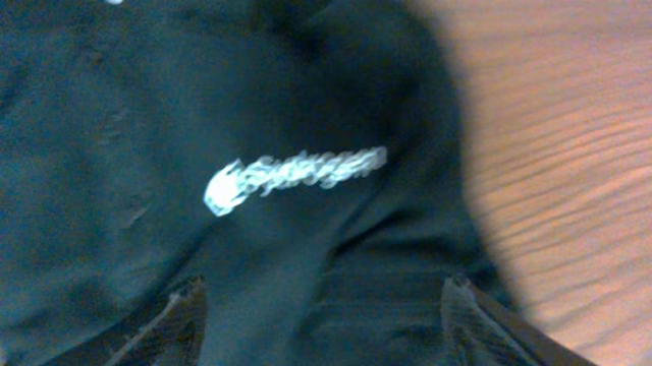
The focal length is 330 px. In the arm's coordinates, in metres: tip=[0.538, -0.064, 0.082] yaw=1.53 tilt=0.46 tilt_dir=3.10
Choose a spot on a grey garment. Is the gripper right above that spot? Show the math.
Grey garment: at (157, 89)
Spot straight below the gripper: (323, 249)
Error right in the image ≈ -0.093 m
Error up in the image ≈ 0.088 m
Image right, in the arm's axes = (cos(yaw), sin(yaw)) = (cos(1.53), sin(1.53)) = (0.041, 0.999)
Image up, in the arm's axes = (-sin(yaw), cos(yaw)) = (-0.999, 0.041)
Move = error right × image right + error up × image up = -0.093 × (0.041, 0.999) + 0.088 × (-0.999, 0.041) = (-0.092, -0.089) m
Target = tip + move = (0.538, -0.064) + (-0.092, -0.089) = (0.446, -0.153) m
Distance to move = √((-0.092)² + (-0.089)²) = 0.128 m
Lined up (within 0.02 m)? 0.128 ≥ 0.02, so no
